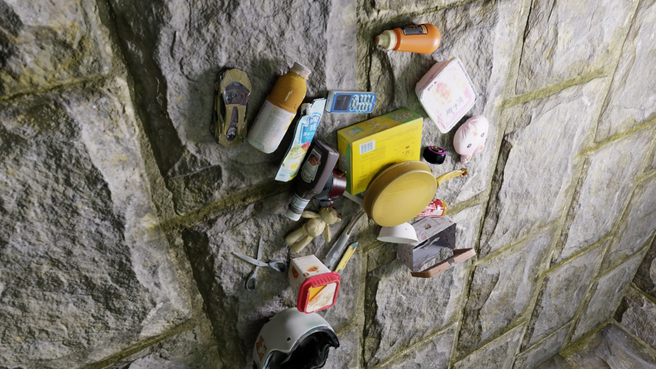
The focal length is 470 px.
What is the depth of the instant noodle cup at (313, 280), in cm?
124.4
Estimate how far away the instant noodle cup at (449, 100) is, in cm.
117.4
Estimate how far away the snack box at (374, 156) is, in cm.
115.9
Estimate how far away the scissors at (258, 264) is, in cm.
119.3
